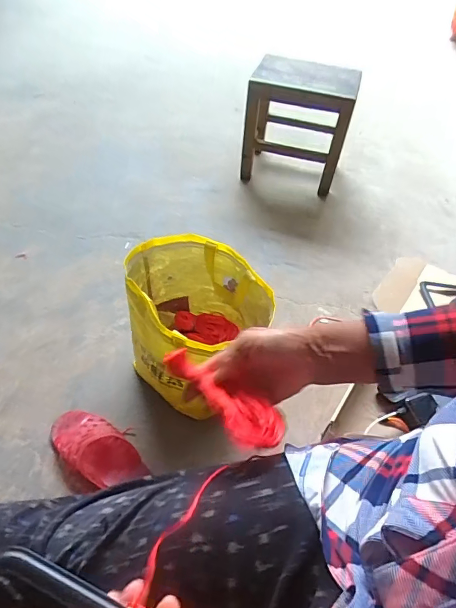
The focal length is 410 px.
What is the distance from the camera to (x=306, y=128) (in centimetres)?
123.3

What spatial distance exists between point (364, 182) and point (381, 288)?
0.427 meters

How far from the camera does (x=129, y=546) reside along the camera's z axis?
0.434m

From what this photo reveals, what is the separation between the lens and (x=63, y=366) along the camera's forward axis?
2.802 feet

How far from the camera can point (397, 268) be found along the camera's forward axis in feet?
3.310

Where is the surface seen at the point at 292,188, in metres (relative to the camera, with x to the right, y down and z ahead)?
(0.196, -0.353, 1.260)

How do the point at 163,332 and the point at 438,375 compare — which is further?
the point at 163,332

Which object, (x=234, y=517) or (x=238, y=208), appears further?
(x=238, y=208)

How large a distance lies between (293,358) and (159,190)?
90.7 centimetres

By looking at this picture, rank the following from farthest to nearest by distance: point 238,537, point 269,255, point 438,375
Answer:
point 269,255 → point 438,375 → point 238,537

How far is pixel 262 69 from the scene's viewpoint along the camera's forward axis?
1.005 meters

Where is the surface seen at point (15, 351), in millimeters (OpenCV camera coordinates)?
(-456, 102, 886)

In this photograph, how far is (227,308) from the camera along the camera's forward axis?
0.871 meters

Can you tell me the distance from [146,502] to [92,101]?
1.297m

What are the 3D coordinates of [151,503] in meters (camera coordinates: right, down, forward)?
(-0.082, 0.216, 0.445)

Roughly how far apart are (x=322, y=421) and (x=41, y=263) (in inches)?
29.99

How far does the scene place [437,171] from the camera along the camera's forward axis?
49.47 inches

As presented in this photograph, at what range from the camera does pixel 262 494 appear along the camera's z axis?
1.293 feet

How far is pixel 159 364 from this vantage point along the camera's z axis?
2.336 feet

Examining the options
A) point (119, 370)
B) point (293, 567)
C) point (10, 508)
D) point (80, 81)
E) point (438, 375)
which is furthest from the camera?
point (80, 81)

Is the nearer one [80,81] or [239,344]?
[239,344]

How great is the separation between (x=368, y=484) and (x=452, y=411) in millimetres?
109

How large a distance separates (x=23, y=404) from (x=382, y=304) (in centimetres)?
78.1
